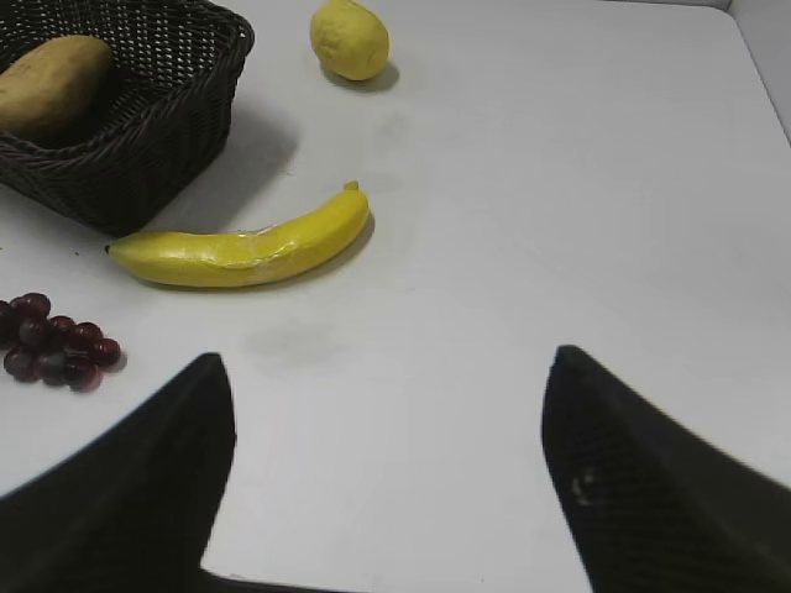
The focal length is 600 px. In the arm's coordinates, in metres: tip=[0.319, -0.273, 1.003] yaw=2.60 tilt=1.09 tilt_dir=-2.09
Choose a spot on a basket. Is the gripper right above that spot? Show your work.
Basket: pixel (174, 130)
Where the gripper would land: below the image
Offset right in the image ≈ -0.136 m
Offset up in the image ≈ 0.251 m
Image right, in the arm's axes = (cos(yaw), sin(yaw)) = (cos(2.60), sin(2.60)) = (-0.857, 0.516)
Image up, in the arm's axes = (-sin(yaw), cos(yaw)) = (-0.516, -0.857)
Move = offset right * image right + offset up * image up = -0.136 * (-0.857, 0.516) + 0.251 * (-0.516, -0.857) = (-0.013, -0.285) m
Goal = tip + move = (0.319, -0.273) + (-0.013, -0.285) = (0.306, -0.558) m
Length of the move = sqrt((-0.013)^2 + (-0.285)^2) = 0.285 m
Lined up (within 0.02 m)? 0.285 >= 0.02, so no
